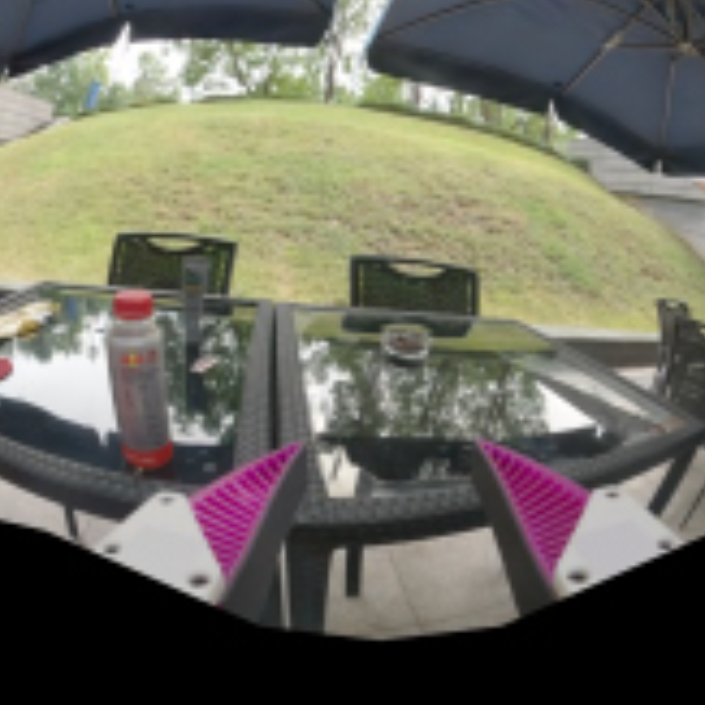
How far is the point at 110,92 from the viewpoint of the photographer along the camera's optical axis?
3.791 m

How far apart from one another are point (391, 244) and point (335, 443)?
348.2cm

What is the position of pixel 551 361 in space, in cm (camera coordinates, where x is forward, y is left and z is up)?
(83.5, -48.1, -3.4)

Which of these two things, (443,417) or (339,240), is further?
(339,240)

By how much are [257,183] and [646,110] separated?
3823 millimetres

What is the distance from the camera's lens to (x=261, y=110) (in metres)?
4.460

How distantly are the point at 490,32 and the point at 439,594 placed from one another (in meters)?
2.672

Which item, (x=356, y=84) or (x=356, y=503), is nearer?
(x=356, y=503)

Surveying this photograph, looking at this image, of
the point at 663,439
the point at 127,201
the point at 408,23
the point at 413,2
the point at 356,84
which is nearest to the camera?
the point at 663,439

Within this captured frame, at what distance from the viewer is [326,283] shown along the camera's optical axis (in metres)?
3.262

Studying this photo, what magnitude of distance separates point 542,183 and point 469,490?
605.8cm

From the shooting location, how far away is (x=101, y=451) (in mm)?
341

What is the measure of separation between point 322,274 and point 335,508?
10.150 feet

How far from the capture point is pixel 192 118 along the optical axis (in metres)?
4.139

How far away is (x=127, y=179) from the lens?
342.0cm

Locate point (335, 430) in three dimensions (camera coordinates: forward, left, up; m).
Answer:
(0.484, 0.023, -0.101)

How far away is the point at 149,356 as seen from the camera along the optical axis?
1.066ft

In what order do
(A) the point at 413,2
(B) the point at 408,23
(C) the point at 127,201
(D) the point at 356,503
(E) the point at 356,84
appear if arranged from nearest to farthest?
(D) the point at 356,503
(A) the point at 413,2
(B) the point at 408,23
(C) the point at 127,201
(E) the point at 356,84

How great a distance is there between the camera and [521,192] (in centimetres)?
471.8

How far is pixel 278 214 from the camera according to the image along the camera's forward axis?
3.585m

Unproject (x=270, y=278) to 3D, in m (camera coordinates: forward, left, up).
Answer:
(3.189, 0.718, 0.621)

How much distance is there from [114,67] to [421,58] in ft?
17.390

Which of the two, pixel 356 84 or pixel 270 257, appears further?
pixel 356 84
